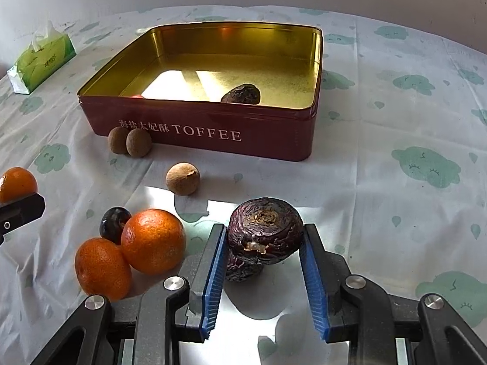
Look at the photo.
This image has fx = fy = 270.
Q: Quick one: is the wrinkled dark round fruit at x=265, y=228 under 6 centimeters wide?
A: Yes
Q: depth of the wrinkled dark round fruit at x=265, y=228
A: 108 millimeters, roughly.
